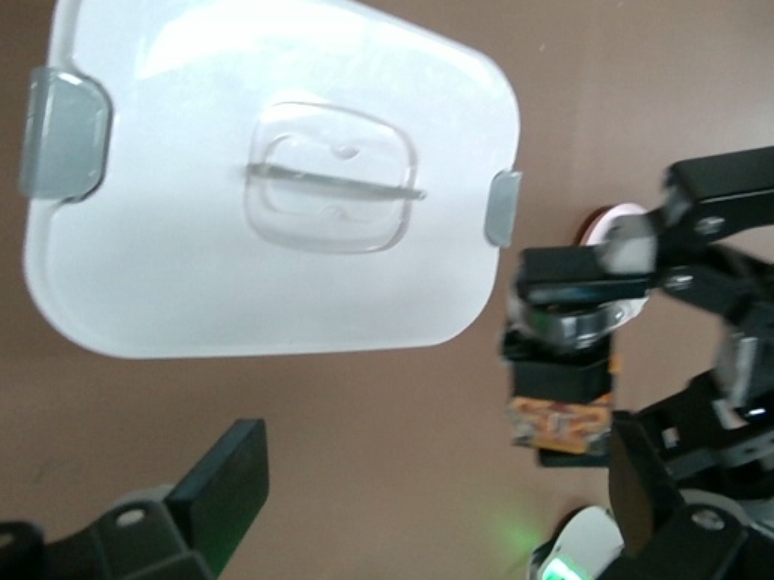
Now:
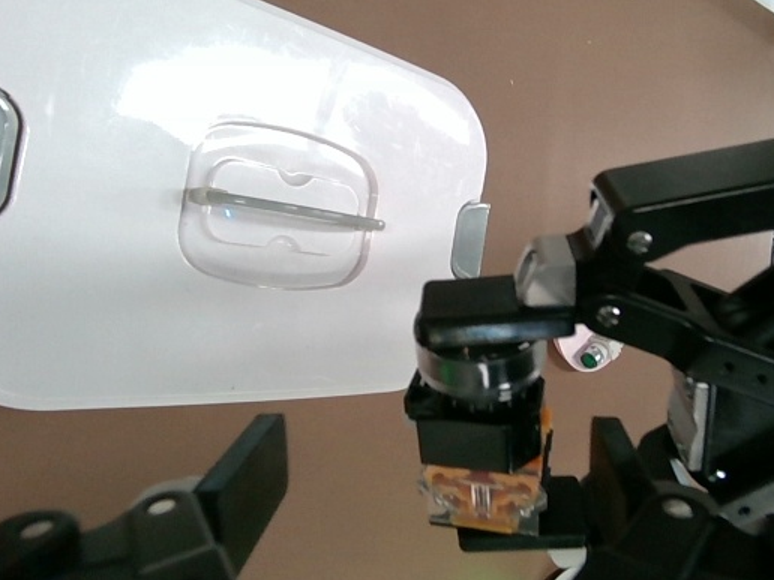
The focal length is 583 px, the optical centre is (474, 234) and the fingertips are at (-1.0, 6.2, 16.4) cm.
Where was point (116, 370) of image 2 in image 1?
[195, 325]
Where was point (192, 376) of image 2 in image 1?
[259, 331]
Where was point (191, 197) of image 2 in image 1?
[254, 171]
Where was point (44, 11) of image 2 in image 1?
[127, 6]
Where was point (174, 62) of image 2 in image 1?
[238, 47]
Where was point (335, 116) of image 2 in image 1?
[379, 92]
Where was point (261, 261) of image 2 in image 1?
[314, 228]
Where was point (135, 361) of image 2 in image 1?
[211, 317]
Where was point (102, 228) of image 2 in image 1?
[179, 201]
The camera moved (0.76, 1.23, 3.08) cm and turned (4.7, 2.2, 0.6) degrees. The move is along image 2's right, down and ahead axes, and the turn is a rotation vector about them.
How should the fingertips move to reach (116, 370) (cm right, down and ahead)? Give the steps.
Match in image 1: (195, 325)
Lens distortion: small
Corrected for the turn = (195, 325) rotated by (-4.7, -2.2, -0.6) degrees = (163, 380)
Shift in x = 163 - 116 = 47 px
Pixels from centre = 163 - 474 = -311 px
Depth = (focal length · move right - pixels from centre · move ahead) / shift = (583 · 0.76 - (-311) · 3.08) / 47 = (443.08 - (-957.88)) / 47 = 1400.96 / 47 = 29.8 cm
Right of the camera ≈ -18.5 cm
Down from the camera ≈ 7.1 cm
Offset = (right, down, depth) - fingertips = (-18.5, 7.1, 29.8) - (-1.0, 6.2, 16.4) = (-17.5, 0.9, 13.4) cm
Between the fingers? no
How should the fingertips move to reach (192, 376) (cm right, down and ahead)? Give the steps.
Match in image 1: (259, 331)
Lens distortion: small
Corrected for the turn = (259, 331) rotated by (-4.7, -2.2, -0.6) degrees = (230, 385)
Shift in x = 230 - 192 = 38 px
Pixels from centre = 230 - 474 = -244 px
Depth = (focal length · move right - pixels from centre · move ahead) / shift = (583 · 0.76 - (-244) · 3.08) / 38 = (443.08 - (-751.52)) / 38 = 1194.6 / 38 = 31.4 cm
Right of the camera ≈ -15.3 cm
Down from the camera ≈ 7.8 cm
Offset = (right, down, depth) - fingertips = (-15.3, 7.8, 31.4) - (-1.0, 6.2, 16.4) = (-14.3, 1.6, 15.0) cm
Between the fingers? no
